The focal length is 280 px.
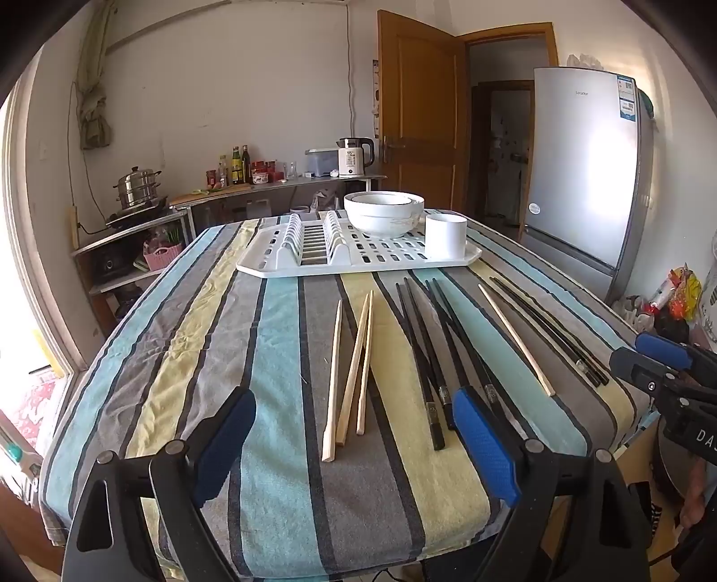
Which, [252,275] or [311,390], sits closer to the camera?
[311,390]

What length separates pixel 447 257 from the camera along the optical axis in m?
0.413

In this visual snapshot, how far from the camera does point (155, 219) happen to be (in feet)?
3.460

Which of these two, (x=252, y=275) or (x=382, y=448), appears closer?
(x=382, y=448)

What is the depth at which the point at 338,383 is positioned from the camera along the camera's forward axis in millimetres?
218

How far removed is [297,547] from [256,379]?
0.465 ft

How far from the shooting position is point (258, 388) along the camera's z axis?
210mm

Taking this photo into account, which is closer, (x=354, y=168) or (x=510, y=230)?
(x=354, y=168)

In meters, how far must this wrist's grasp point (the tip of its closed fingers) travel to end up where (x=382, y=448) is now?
0.068

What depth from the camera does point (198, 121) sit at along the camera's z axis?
120.6 cm

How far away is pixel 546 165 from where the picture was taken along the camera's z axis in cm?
80.2

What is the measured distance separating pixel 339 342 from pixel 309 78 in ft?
6.443

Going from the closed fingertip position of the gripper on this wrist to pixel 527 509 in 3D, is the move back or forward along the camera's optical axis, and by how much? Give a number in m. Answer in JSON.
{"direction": "back", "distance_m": 0.089}

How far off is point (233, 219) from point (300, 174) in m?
0.544

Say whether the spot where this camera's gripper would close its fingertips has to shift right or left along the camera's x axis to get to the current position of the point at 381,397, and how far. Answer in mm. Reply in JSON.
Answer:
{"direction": "right", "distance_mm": 20}

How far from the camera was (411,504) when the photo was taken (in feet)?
0.428

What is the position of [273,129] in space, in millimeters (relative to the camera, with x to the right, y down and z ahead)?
(-535, -1201, 1448)

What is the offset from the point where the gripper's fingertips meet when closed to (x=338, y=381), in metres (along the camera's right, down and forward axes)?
(-0.014, 0.020, 0.089)

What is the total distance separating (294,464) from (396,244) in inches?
16.45

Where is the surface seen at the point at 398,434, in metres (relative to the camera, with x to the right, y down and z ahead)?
(0.029, 0.083, 0.175)

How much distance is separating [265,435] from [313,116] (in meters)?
1.959

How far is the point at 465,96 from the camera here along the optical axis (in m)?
1.466

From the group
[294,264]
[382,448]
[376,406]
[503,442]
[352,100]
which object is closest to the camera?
[503,442]

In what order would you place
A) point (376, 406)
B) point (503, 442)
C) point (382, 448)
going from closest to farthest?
1. point (503, 442)
2. point (382, 448)
3. point (376, 406)

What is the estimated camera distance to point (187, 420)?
6.90 inches

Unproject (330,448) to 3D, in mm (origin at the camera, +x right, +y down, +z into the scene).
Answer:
(-16, 86, 161)

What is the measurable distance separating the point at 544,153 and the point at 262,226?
1110mm
